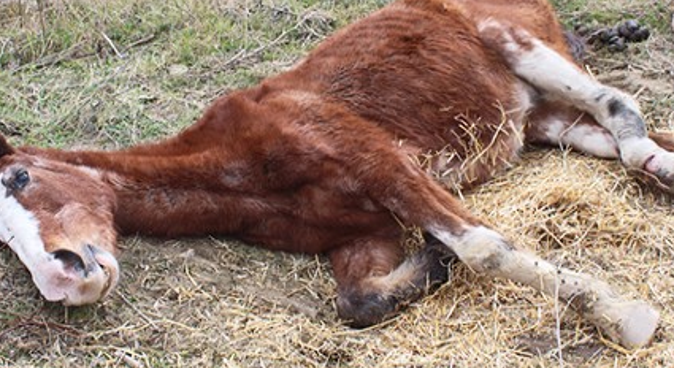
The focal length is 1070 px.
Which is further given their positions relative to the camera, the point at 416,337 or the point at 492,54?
the point at 492,54

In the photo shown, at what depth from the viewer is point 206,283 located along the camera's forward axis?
485 cm

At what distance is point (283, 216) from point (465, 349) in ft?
3.95

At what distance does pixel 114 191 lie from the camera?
194 inches

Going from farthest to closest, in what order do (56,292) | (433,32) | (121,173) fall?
(433,32)
(121,173)
(56,292)

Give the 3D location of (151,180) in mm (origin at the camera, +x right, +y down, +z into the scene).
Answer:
(-873, -19, 5022)

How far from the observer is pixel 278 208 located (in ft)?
16.7

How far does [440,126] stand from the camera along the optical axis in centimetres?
563

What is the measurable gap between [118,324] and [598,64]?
148 inches

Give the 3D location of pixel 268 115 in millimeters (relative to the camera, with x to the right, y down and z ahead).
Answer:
(-332, -336, 5211)

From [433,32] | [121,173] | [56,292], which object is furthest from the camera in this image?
[433,32]

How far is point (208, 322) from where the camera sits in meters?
4.55

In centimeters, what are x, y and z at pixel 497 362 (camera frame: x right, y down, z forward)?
(63, 70, 424)

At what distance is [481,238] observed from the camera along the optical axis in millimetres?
4667

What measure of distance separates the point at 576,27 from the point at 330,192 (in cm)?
305

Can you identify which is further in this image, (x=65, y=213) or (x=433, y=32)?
(x=433, y=32)

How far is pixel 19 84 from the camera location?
7103 millimetres

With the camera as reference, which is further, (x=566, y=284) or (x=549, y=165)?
(x=549, y=165)

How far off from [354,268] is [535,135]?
67.9 inches

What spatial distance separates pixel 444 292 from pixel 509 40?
75.2 inches

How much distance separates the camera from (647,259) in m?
4.87

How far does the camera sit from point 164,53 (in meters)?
7.36

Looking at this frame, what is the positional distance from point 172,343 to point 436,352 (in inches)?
42.8
